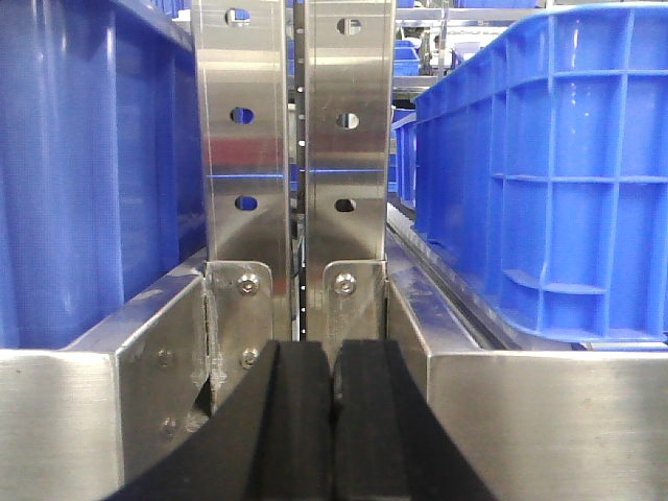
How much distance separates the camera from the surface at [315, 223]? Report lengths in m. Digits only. 0.301
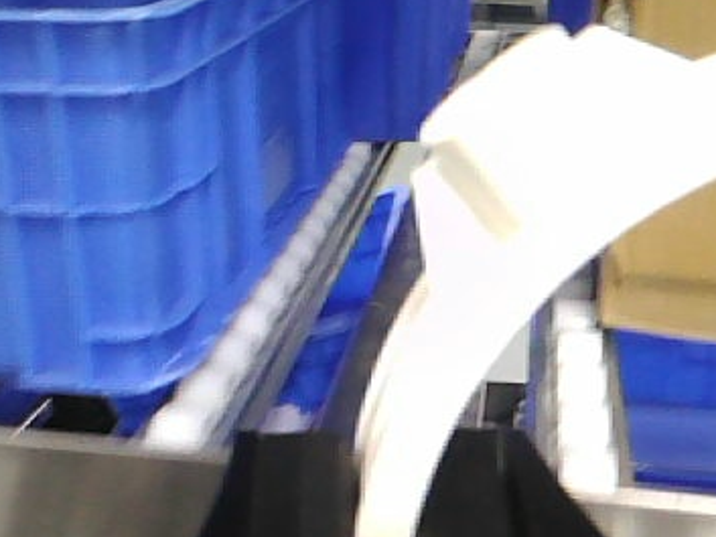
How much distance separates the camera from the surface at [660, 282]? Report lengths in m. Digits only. 0.490
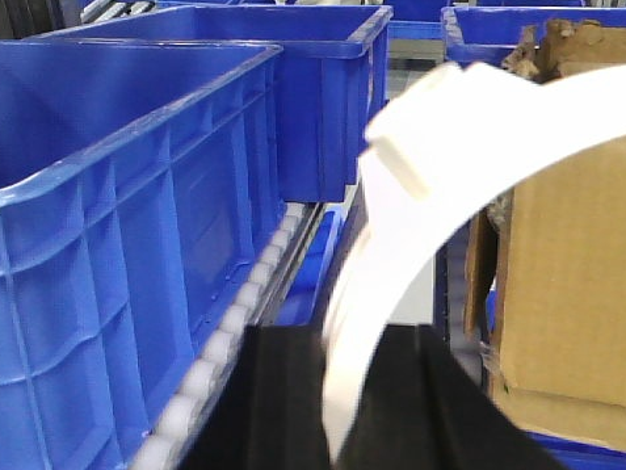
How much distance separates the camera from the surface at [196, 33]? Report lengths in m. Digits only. 1.006
